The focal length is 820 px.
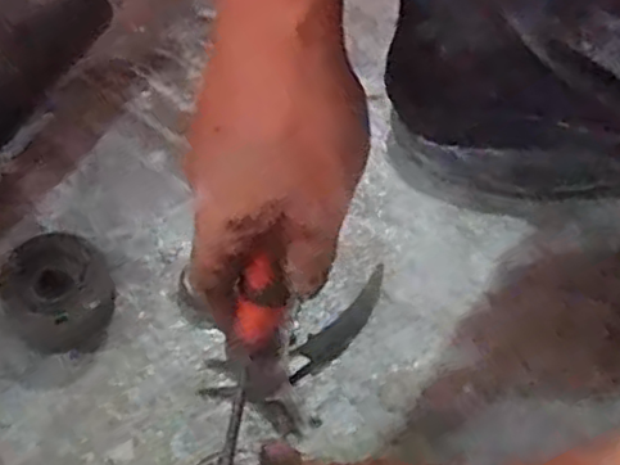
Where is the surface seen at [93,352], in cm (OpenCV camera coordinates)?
(-13.2, 7.3, 49.1)

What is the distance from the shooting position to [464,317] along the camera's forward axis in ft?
1.777

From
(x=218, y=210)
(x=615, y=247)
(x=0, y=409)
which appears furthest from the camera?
(x=615, y=247)

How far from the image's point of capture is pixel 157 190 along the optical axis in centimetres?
56.6

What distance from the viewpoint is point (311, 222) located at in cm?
32.1

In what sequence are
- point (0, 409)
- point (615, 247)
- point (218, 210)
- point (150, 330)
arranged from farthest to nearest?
point (615, 247) → point (150, 330) → point (0, 409) → point (218, 210)

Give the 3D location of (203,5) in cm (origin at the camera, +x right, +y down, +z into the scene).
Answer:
(-8.4, -17.9, 63.9)

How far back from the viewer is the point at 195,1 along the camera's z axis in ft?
2.093

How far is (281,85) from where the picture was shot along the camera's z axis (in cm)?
29.5

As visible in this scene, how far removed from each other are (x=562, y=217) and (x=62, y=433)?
14.28 inches

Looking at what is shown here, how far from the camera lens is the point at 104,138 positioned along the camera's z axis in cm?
58.3

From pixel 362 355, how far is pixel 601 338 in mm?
155

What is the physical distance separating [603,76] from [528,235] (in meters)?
0.288

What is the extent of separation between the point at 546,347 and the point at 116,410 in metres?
0.271

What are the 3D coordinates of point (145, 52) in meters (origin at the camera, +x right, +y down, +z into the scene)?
(-0.128, -0.141, 0.628)

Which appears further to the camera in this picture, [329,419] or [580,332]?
[580,332]

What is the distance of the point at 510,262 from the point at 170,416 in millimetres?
248

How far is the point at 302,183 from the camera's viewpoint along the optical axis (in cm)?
30.8

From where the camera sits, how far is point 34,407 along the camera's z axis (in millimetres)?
464

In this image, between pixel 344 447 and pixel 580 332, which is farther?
pixel 580 332

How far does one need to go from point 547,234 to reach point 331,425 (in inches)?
8.16

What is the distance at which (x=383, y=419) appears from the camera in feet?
1.629
